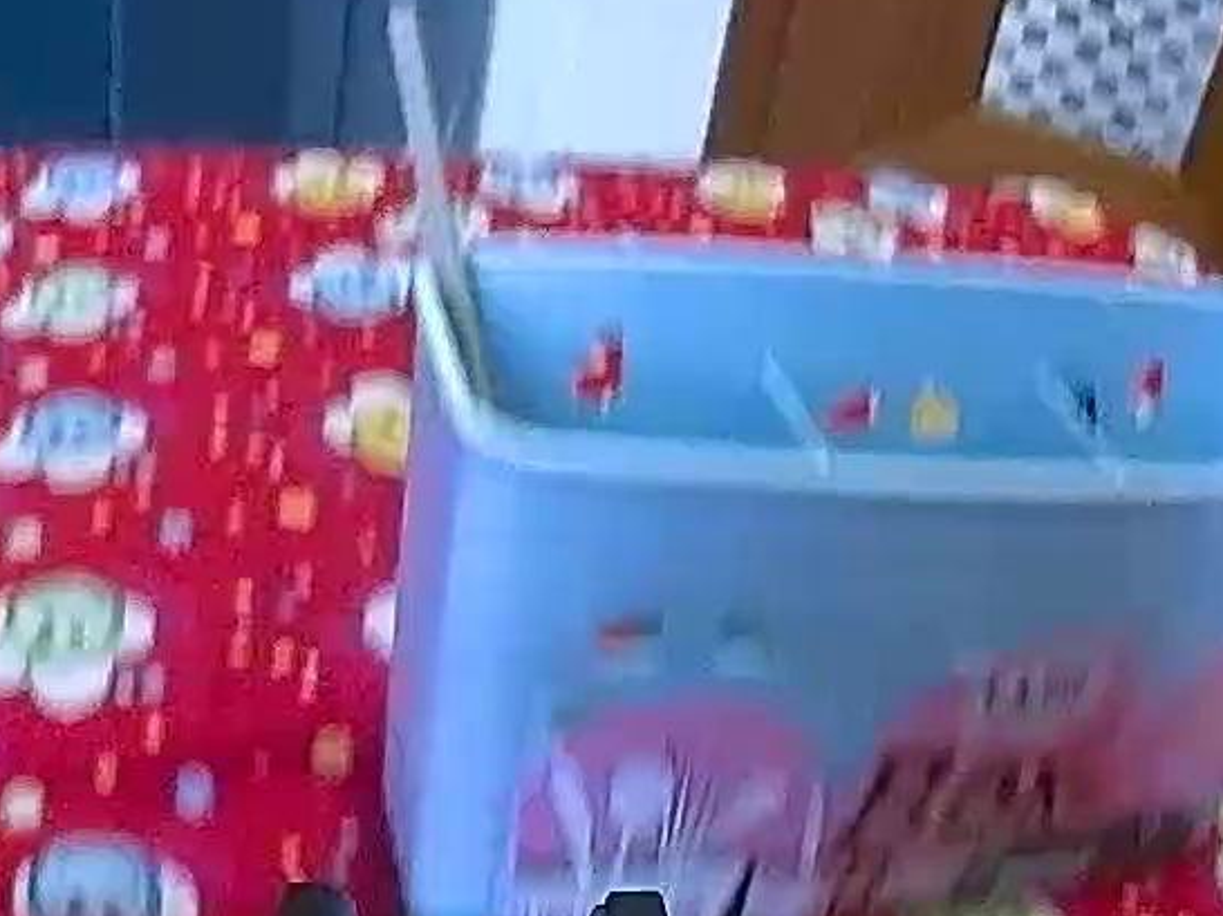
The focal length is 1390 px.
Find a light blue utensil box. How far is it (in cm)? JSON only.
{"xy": [820, 587], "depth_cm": 19.8}
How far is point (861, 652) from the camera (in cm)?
20.7
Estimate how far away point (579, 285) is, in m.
0.23
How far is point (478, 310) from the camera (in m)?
0.23
